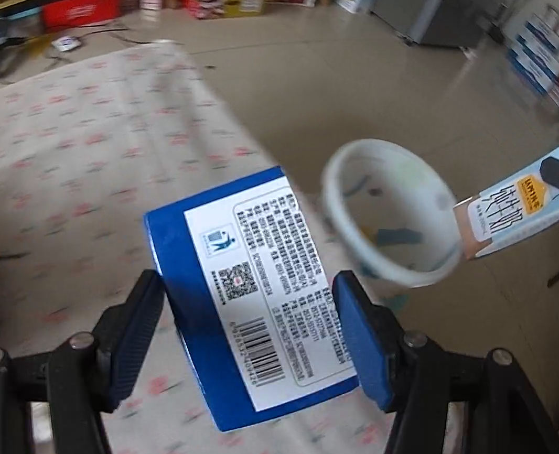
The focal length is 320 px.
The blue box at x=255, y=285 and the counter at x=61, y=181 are 226 millimetres apart.
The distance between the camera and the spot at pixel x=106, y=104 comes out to 280 millimetres.
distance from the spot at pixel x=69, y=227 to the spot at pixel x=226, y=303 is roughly 188 millimetres
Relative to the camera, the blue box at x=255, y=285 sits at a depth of 107 millimetres.
